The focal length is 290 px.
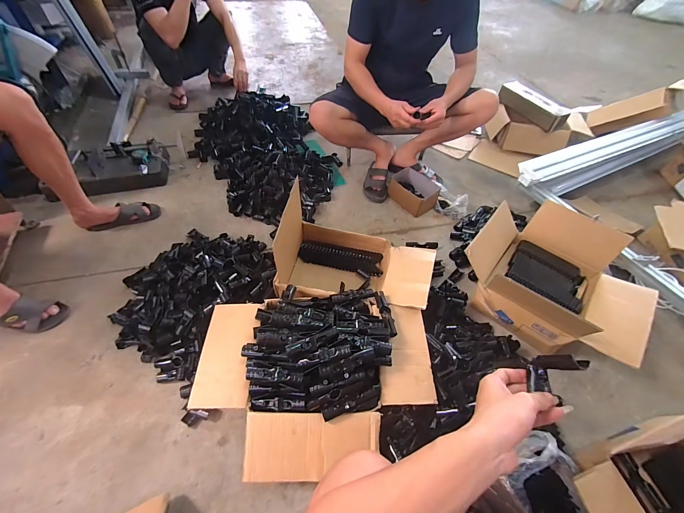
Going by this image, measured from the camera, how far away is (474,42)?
109.3 cm

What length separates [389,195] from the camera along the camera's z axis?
50.83 inches

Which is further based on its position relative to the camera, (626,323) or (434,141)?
(434,141)

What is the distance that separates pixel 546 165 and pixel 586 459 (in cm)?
96.1

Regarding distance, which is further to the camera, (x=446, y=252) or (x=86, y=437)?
(x=446, y=252)

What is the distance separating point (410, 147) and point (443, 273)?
620 mm

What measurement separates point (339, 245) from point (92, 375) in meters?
0.818

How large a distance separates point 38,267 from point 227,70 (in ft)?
4.817

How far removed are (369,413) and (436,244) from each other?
670mm

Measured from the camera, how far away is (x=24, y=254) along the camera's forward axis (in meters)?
1.024

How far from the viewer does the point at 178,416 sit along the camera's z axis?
74.8cm

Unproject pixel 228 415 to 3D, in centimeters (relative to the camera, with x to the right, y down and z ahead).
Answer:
(-29.7, 41.7, 76.2)

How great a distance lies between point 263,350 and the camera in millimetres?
684

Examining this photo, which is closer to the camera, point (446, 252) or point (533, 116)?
point (446, 252)

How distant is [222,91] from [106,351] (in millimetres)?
1628

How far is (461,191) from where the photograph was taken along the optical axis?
141.1 centimetres

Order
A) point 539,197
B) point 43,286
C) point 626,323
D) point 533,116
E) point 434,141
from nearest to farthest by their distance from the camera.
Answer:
1. point 626,323
2. point 43,286
3. point 539,197
4. point 434,141
5. point 533,116

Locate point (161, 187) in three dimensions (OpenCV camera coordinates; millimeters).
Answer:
(-767, -295, 1235)

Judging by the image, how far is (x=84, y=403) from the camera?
76.1 centimetres

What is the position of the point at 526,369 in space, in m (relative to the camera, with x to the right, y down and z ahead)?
(0.255, 0.157, 0.402)

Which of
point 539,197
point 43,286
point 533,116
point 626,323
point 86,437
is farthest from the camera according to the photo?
point 533,116

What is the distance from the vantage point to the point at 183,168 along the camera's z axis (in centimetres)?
136.2

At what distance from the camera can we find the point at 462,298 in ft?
2.919
